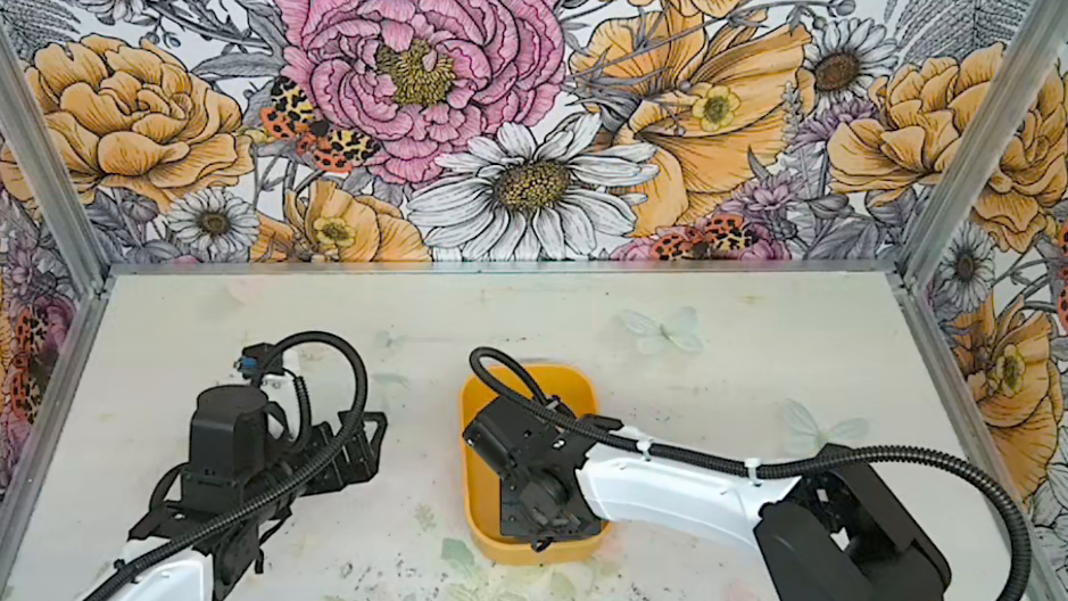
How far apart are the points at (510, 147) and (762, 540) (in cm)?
71.4
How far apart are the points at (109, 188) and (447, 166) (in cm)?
46.2
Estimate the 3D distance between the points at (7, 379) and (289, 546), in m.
0.42
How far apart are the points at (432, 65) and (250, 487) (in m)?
0.57
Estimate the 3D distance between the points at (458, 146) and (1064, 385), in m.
0.77
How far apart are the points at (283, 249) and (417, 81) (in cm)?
34.7
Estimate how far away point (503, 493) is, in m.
0.88
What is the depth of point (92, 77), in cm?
104.3
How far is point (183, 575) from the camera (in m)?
0.59
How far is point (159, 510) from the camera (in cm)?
68.2
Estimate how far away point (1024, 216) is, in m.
1.05
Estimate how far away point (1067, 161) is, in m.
0.98
